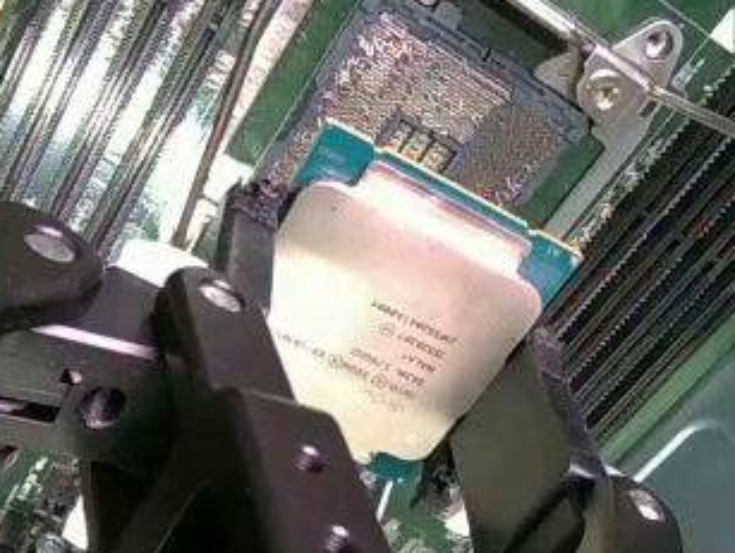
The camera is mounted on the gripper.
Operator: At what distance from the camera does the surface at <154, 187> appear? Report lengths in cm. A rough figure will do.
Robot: About 19 cm
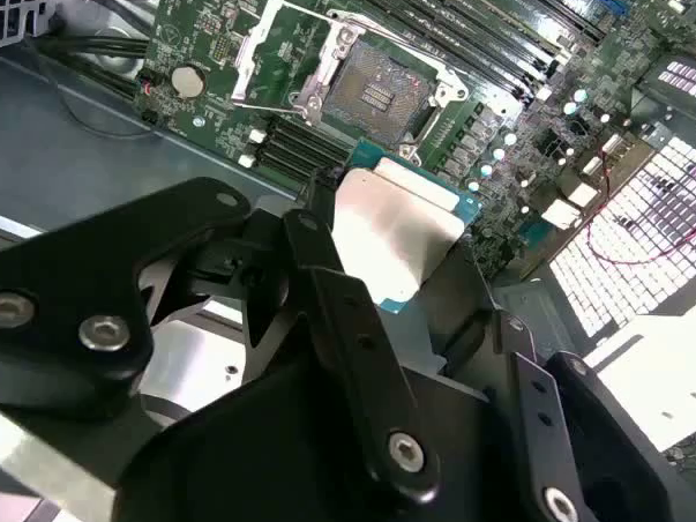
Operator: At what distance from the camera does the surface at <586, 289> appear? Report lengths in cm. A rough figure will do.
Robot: About 29 cm
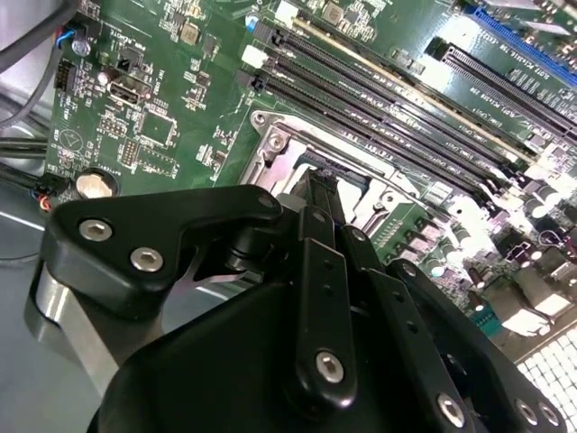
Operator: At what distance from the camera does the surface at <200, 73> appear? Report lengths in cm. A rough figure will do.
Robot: About 17 cm
